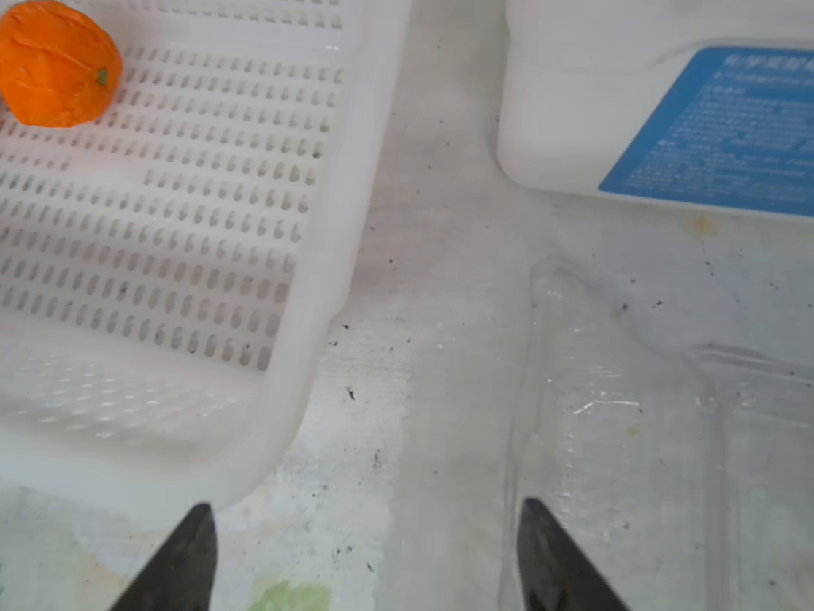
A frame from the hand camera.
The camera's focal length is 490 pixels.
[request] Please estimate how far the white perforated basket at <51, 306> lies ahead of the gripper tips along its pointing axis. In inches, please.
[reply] I'd say 6.5 in.
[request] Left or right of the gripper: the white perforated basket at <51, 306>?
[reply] Confirmed: left.
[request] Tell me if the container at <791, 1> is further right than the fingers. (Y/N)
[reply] Y
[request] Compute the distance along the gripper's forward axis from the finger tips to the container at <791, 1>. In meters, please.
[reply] 0.079 m.
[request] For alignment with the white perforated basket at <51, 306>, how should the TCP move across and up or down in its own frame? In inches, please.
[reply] It's 6.9 in left and 2.5 in down in the gripper's frame.
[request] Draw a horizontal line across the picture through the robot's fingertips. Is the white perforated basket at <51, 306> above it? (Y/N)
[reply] Y.
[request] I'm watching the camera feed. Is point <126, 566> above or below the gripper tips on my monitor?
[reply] In the picture, point <126, 566> is below the gripper tips.
